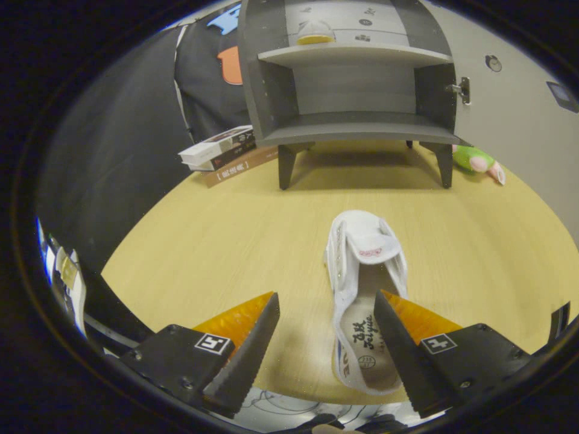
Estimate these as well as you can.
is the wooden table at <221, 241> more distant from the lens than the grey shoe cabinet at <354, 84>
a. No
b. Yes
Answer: a. No
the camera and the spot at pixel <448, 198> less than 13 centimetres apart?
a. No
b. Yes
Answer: a. No
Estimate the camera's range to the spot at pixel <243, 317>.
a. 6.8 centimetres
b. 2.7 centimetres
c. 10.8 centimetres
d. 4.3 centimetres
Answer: c. 10.8 centimetres
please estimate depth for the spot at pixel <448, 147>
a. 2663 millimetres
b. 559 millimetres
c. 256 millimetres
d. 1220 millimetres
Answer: c. 256 millimetres
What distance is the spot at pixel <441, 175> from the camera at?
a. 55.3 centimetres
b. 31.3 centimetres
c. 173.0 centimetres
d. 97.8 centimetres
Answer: b. 31.3 centimetres
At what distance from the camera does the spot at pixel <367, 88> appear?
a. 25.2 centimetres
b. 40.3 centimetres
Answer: b. 40.3 centimetres
